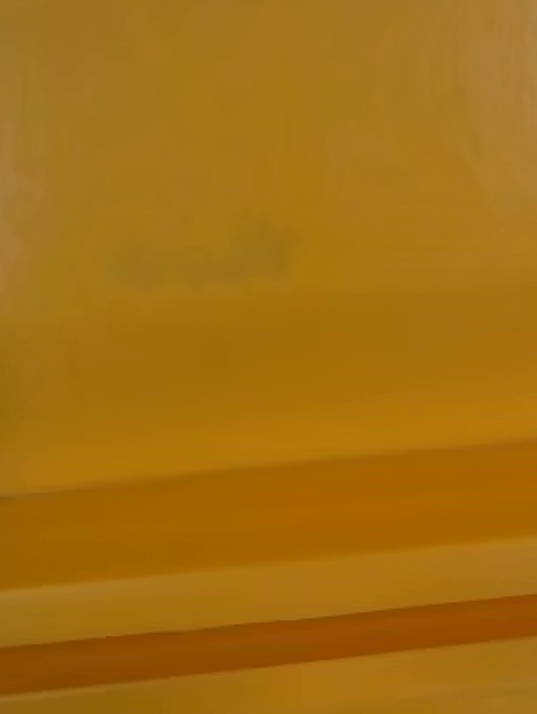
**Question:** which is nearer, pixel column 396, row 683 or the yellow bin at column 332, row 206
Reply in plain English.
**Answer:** Pixel column 396, row 683, it seems.

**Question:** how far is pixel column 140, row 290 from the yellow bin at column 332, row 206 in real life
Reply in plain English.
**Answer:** roughly 0.061 m

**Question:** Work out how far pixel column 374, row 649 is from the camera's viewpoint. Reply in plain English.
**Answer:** It's roughly 0.189 m from the lens.

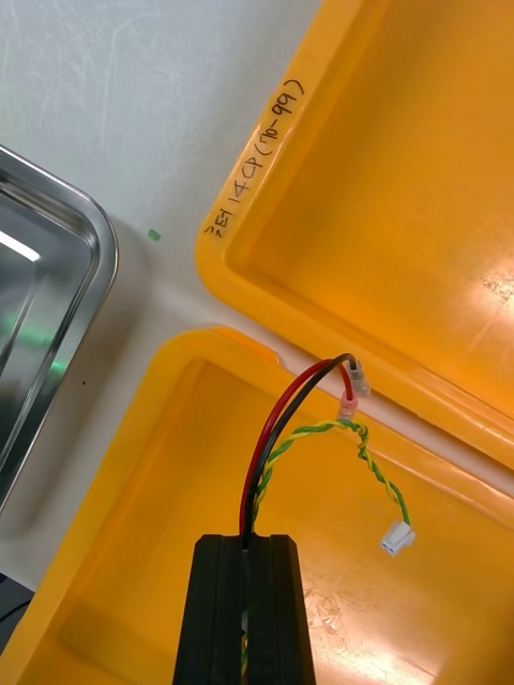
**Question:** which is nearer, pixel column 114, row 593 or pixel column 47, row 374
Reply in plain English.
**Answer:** Pixel column 47, row 374, it seems.

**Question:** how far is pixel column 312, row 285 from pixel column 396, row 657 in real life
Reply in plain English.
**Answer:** roughly 0.273 m

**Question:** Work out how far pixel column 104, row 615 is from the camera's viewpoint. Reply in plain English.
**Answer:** It's roughly 0.319 m from the lens.

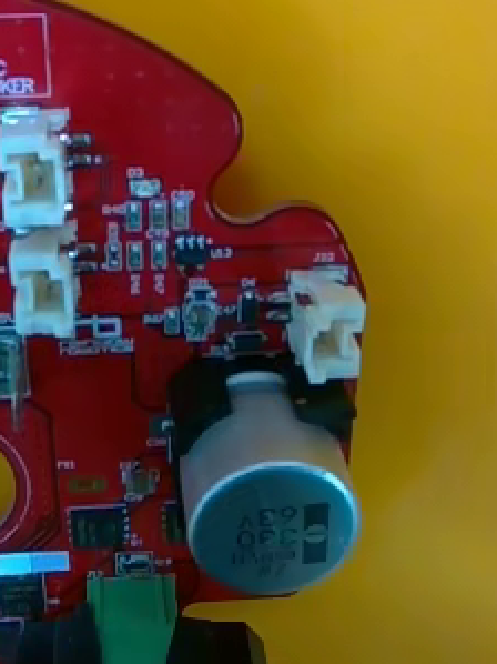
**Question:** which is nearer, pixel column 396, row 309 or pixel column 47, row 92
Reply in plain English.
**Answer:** Pixel column 47, row 92, it seems.

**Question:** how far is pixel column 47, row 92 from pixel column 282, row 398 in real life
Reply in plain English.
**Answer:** roughly 0.037 m

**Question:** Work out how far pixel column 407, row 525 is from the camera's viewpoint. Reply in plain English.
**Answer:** It's roughly 0.113 m from the lens.

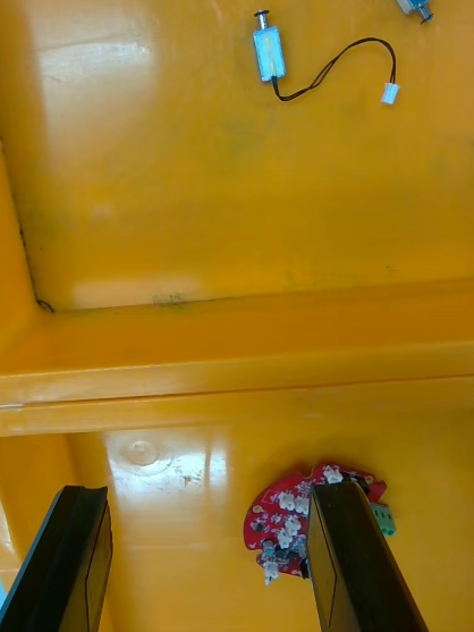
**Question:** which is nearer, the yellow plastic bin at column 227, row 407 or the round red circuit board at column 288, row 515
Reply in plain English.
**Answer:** The yellow plastic bin, it seems.

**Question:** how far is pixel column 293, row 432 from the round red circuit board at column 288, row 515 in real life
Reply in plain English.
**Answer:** roughly 0.051 m

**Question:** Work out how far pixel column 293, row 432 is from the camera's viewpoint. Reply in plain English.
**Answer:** It's roughly 0.275 m from the lens.

